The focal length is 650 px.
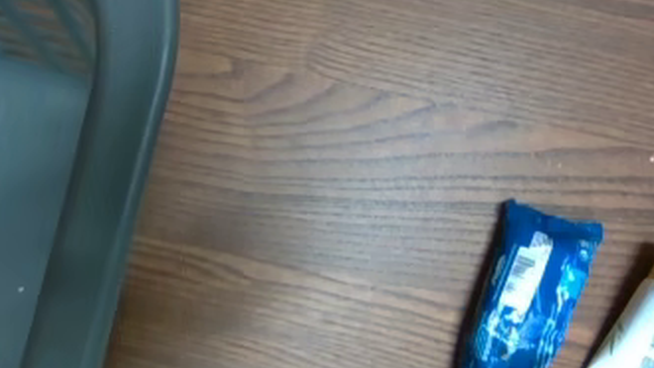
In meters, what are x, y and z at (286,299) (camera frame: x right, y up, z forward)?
(-0.027, -0.074, 0.412)

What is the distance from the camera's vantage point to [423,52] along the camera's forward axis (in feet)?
1.399

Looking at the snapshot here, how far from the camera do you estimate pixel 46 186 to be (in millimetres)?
392

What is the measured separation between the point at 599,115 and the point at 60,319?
1.296ft

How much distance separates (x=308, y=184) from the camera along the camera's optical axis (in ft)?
1.363

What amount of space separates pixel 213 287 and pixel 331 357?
88mm

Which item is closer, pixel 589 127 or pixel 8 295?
pixel 8 295

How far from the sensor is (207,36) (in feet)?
1.346

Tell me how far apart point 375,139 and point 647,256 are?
0.191 m

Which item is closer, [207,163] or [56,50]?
[56,50]

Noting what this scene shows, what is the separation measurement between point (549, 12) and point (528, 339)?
0.683 feet

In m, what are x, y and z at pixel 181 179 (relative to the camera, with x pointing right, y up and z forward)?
(-0.094, 0.003, 0.406)

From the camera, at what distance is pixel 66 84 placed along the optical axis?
1.289ft

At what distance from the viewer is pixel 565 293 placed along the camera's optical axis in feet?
1.321

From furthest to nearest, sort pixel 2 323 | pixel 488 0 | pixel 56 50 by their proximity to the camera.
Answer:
pixel 488 0
pixel 2 323
pixel 56 50

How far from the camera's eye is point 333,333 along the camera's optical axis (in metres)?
0.415

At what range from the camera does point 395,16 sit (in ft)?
1.394

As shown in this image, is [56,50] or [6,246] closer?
[56,50]

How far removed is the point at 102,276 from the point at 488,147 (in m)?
0.342

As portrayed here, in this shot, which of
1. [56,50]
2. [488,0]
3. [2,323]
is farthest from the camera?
[488,0]

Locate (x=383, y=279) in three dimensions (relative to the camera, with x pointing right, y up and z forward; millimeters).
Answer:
(35, -62, 420)

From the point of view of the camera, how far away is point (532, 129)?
0.433 metres
